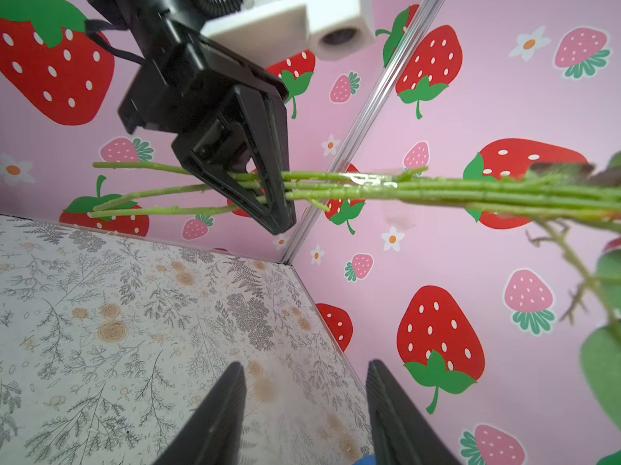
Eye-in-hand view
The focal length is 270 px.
What is the depth value of the point at x=193, y=383?
1. 699 mm 2. 418 mm
2
How far back from the lens is the point at x=210, y=47?
1. 135 mm 2. 37 mm 3. 57 mm 4. 88 mm
1
What's the depth of the point at x=374, y=230 in this frame?
1. 376 mm 2. 199 mm 3. 712 mm 4. 105 mm
3
Is the point at x=444, y=234 further back in the scene than the point at x=255, y=158?
1. Yes 2. No
1
Quick check: how far is the point at x=548, y=378 from the point at x=210, y=47?
1. 333 mm 2. 587 mm
2
